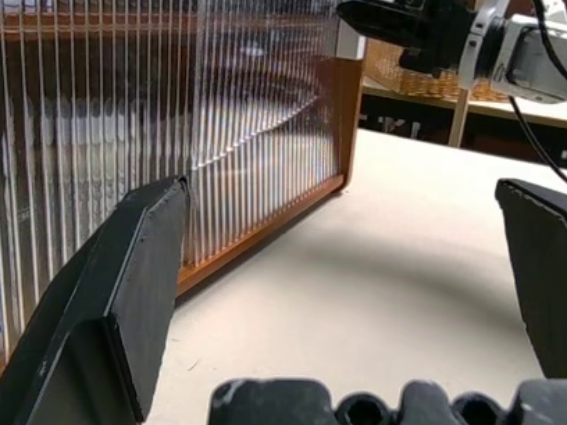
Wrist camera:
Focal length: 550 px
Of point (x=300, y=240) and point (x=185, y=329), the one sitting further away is point (x=300, y=240).
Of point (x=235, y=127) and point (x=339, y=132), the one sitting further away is point (x=339, y=132).
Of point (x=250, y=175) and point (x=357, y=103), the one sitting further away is point (x=357, y=103).
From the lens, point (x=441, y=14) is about 39.5 centimeters away.
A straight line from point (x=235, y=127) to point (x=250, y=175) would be 4.0 centimeters long.
